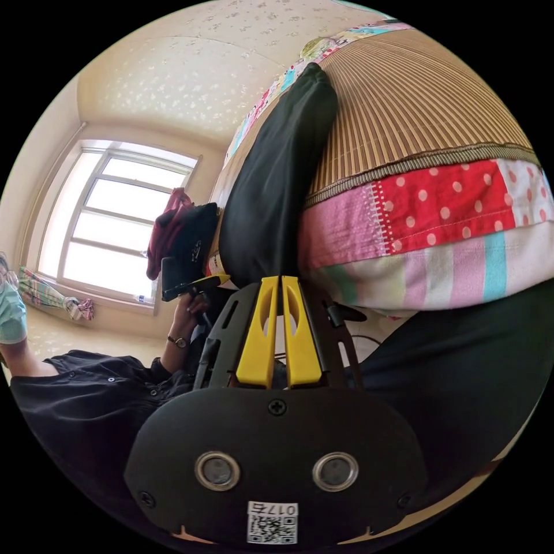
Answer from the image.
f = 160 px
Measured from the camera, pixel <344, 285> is 7 in away.
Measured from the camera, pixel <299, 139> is 6 in away.
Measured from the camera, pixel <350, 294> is 7 in away.
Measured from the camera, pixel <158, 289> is 52 in away.
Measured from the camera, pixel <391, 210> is 4 in away.
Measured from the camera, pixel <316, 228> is 6 in away.
